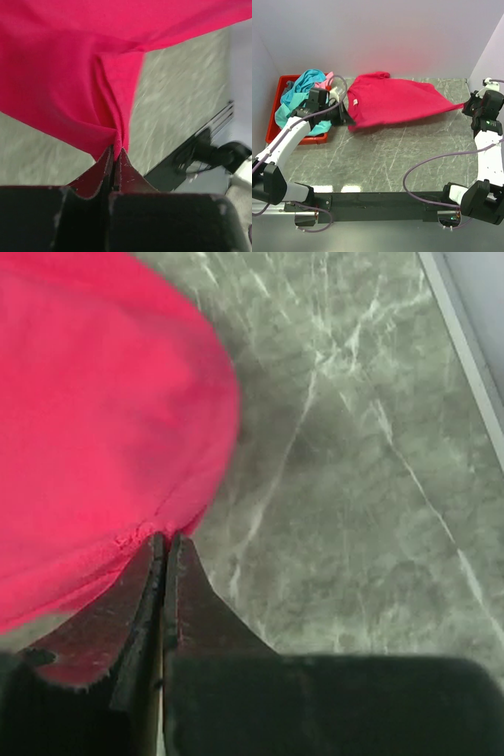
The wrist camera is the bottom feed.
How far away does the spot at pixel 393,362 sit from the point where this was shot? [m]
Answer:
0.403
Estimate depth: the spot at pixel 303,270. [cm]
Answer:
42.2
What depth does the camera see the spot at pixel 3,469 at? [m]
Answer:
0.378
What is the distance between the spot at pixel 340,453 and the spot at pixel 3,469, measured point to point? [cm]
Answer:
22.7
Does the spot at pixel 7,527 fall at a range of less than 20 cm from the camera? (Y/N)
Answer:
N
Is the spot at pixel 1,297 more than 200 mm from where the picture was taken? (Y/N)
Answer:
Y
